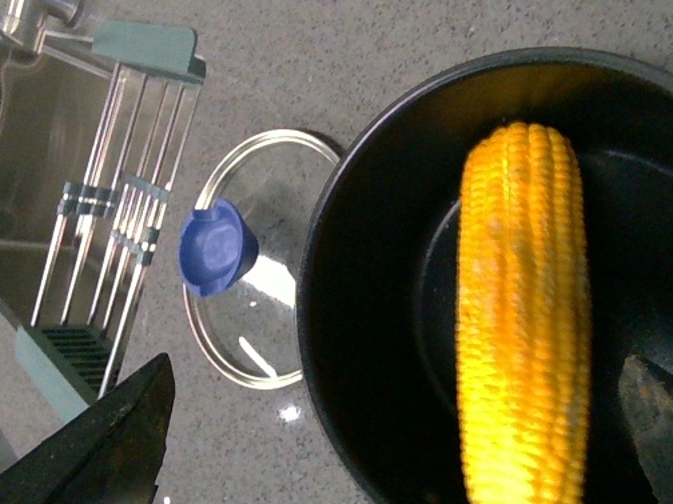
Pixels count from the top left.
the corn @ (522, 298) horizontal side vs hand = right
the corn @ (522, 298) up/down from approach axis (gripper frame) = 5 centimetres down
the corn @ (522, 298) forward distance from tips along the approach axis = 9 centimetres
